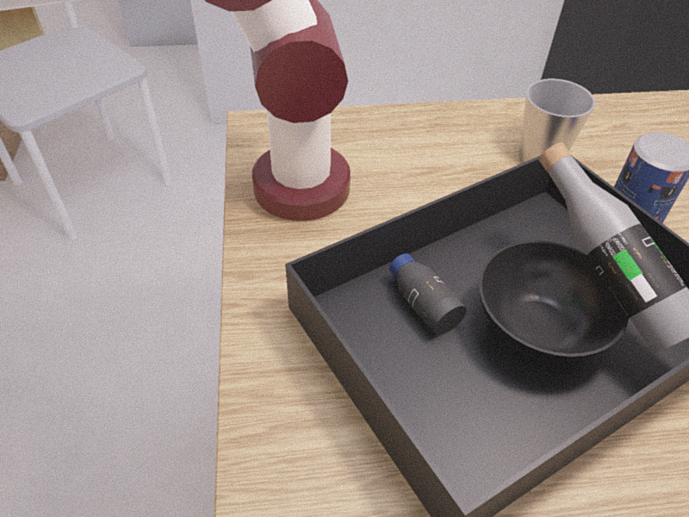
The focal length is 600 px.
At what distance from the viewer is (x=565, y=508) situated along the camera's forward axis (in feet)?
1.786

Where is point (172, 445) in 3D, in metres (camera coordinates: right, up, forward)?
(-0.435, -0.474, 1.524)

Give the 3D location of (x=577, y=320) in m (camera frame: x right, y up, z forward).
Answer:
(0.261, -0.069, 0.675)

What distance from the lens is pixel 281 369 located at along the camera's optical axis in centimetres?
63.5

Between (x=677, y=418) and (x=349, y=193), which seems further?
(x=349, y=193)

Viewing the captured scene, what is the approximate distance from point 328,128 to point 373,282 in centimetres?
19.5

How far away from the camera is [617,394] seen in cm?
62.0

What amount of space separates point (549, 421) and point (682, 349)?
188 millimetres

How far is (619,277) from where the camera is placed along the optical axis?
592mm

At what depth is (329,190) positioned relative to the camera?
77.2 centimetres

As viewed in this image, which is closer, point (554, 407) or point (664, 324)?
point (664, 324)

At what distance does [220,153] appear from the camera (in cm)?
230.9

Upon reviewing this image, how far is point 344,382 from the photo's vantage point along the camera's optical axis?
0.609 metres

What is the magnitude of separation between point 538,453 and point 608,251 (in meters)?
0.209

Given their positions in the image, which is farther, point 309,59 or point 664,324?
point 309,59

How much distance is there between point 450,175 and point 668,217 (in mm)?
294

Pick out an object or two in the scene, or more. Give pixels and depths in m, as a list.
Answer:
- bottle [622,254]: 0.589 m
- cup [551,125]: 0.792 m
- bowl [549,302]: 0.693 m
- can [655,172]: 0.711 m

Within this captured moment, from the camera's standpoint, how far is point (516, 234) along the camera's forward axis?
2.531ft
